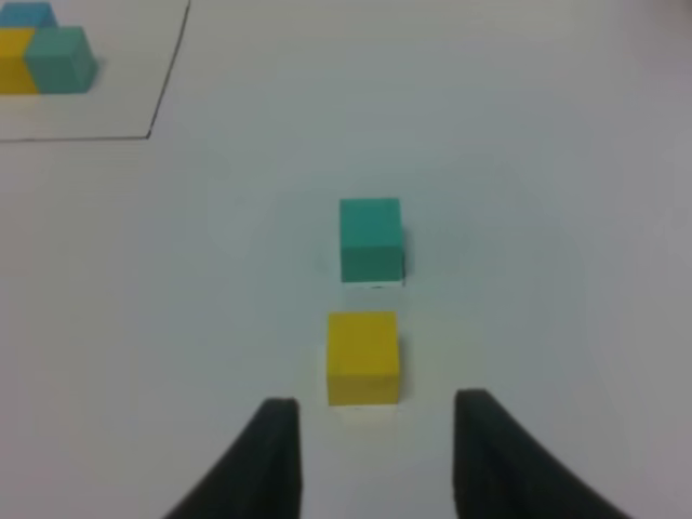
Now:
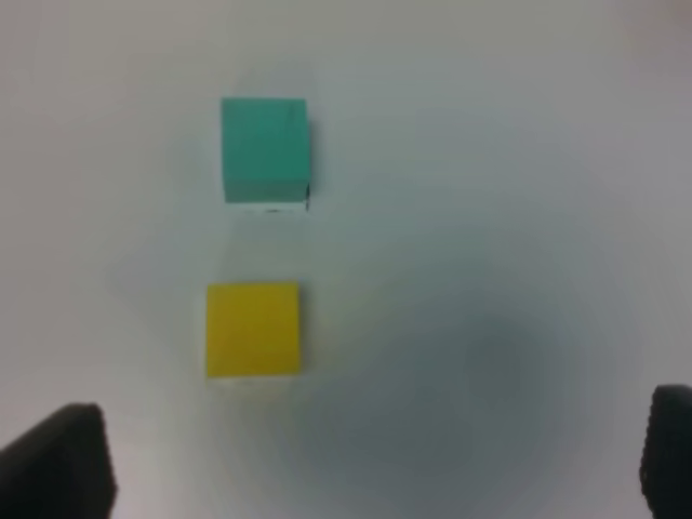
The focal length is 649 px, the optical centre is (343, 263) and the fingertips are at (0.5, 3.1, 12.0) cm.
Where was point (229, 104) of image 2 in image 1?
[345, 204]
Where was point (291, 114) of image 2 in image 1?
[388, 207]
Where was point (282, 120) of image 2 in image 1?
[382, 212]
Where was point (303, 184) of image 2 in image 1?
[398, 254]
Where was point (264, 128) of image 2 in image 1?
[369, 216]
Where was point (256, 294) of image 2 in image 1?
[364, 317]
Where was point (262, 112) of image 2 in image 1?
[368, 207]
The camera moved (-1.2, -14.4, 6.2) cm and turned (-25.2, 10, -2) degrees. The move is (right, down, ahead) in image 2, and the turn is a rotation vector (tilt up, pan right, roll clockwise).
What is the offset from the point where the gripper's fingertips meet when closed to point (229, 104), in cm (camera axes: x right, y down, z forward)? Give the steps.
Match in image 1: (345, 204)
Lens distortion: small
Without the rotation = (345, 204) rotated by (25.2, -10, 2) degrees = (228, -124)
Parallax in y = -124 - 104 = -228 px
Pixels from centre = -124 - 263 = -387 px
Depth = (focal length × move down - pixels from centre × move ahead) / parallax = (649 × (-14.4) - (-387) × 6.2) / (-228) = (-9345.6 - (-2399.4)) / (-228) = -6946.2 / (-228) = 30.5 cm
Right of the camera = (x - centre x) × depth / focal length = (229 - 343) × 30.5 / 649 = -5.4 cm
Down from the camera = (y - centre y) × depth / focal length = (104 - 263) × 30.5 / 649 = -7.5 cm
From the fingertips = (right, down, depth) - fingertips = (-5.4, -7.5, 30.5) - (0.5, 3.1, 12.0) = (-5.9, -10.6, 18.5) cm
If I closed now, would that point be between the fingertips? no
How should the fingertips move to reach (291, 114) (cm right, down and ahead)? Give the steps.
Match in image 1: (388, 207)
Lens distortion: small
Without the rotation = (388, 207) rotated by (25.2, -10, 2) degrees = (278, -115)
Parallax in y = -115 - 114 = -229 px
Pixels from centre = -115 - 263 = -378 px
Depth = (focal length × move down - pixels from centre × move ahead) / parallax = (649 × (-14.4) - (-378) × 6.2) / (-229) = (-9345.6 - (-2343.6)) / (-229) = -7002 / (-229) = 30.6 cm
Right of the camera = (x - centre x) × depth / focal length = (291 - 343) × 30.6 / 649 = -2.5 cm
Down from the camera = (y - centre y) × depth / focal length = (114 - 263) × 30.6 / 649 = -7.0 cm
From the fingertips = (right, down, depth) - fingertips = (-2.5, -7.0, 30.6) - (0.5, 3.1, 12.0) = (-3.0, -10.1, 18.6) cm
If I closed now, would that point be between the fingertips? no
